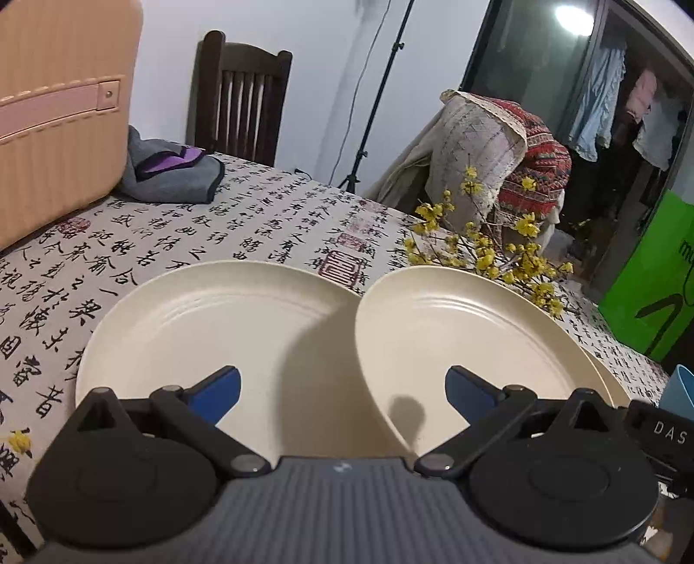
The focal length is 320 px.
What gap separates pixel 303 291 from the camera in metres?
0.245

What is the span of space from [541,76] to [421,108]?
32.38 inches

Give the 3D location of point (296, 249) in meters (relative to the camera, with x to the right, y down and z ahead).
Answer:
(-0.049, -0.040, 0.329)

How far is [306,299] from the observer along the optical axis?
0.244m

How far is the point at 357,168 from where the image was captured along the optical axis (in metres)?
1.612

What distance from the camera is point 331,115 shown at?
5.140 feet

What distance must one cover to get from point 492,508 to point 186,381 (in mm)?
174

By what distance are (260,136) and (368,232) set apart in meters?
0.689

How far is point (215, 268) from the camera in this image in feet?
0.731

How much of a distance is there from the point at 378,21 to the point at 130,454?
6.092ft

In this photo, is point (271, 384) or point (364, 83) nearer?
point (271, 384)

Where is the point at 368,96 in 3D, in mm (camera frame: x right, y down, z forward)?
(120, -970, 1424)

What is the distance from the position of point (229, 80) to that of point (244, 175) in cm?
36.6

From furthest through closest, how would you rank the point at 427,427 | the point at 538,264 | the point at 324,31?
1. the point at 324,31
2. the point at 538,264
3. the point at 427,427

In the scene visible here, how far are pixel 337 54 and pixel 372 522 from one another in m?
1.699

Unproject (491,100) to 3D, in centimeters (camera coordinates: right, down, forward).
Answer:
(48.2, -61.8, 85.0)

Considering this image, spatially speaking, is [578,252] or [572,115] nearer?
[572,115]

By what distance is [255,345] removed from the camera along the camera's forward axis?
212 mm

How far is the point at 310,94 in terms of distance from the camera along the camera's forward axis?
1238mm

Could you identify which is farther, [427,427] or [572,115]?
[572,115]

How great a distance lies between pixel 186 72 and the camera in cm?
50.6

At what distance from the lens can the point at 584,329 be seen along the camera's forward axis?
1.299 feet

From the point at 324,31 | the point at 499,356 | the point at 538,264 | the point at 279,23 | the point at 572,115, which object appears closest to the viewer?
the point at 499,356
